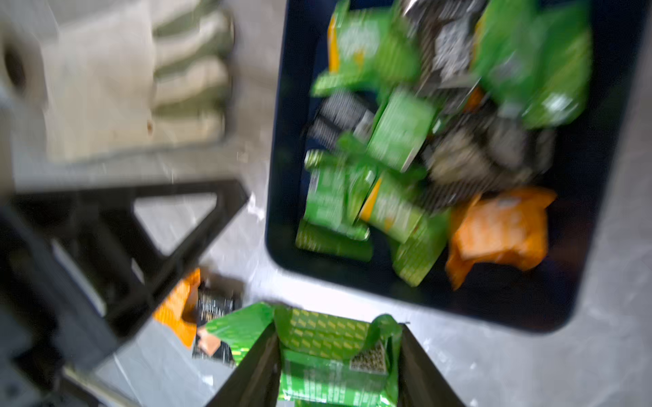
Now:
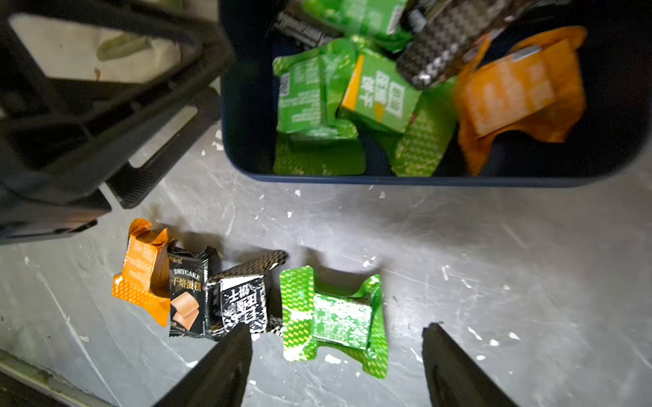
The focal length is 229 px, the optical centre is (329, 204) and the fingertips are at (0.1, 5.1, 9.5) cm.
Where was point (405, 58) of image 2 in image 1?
[414, 191]
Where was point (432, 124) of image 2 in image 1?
[428, 239]
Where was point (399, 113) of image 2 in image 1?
[403, 229]
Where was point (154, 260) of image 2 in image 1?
[186, 294]
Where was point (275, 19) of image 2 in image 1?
[311, 129]
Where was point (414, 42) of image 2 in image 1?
[423, 180]
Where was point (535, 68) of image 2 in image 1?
[513, 215]
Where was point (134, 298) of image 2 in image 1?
[164, 320]
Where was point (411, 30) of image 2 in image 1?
[422, 161]
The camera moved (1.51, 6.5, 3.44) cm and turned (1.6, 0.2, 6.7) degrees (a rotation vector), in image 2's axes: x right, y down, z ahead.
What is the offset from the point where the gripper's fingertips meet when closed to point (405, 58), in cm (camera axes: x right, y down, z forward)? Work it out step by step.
In image 1: (414, 191)
Lens distortion: small
With the camera's turn undone = (414, 191) rotated by (-1.6, -0.2, -6.7) degrees = (411, 188)
Shift in y = 188 - 58 = 130 px
Pixels from centre = 188 - 204 = -16 px
Depth = (focal length × move down - pixels from centre × move ahead) / shift = (229 × 6.5 - (-16) × 3.44) / 130 = (1488.5 - (-55.04)) / 130 = 1543.54 / 130 = 11.9 cm
Right of the camera ≈ 3.9 cm
Down from the camera ≈ -7.1 cm
Offset = (right, down, depth) - fingertips = (3.9, -7.1, 11.9) - (0.1, 5.1, 9.5) = (3.8, -12.2, 2.4) cm
Between the fingers? no
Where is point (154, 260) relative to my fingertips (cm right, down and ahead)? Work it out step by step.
In image 1: (186, 294)
Lens distortion: small
With the camera's turn undone = (186, 294) rotated by (-1.6, -0.2, -6.7) degrees = (195, 318)
Shift in y = 318 - 260 = 58 px
Pixels from centre = 318 - 204 = 114 px
Depth = (focal length × move down - pixels from centre × move ahead) / shift = (229 × 6.5 - 114 × 3.44) / 58 = (1488.5 - 392.16) / 58 = 1096.34 / 58 = 18.9 cm
Right of the camera ≈ -14.5 cm
Down from the camera ≈ 4.4 cm
Offset = (right, down, depth) - fingertips = (-14.5, 4.4, 18.9) - (0.1, 5.1, 9.5) = (-14.6, -0.7, 9.4) cm
Between the fingers? no
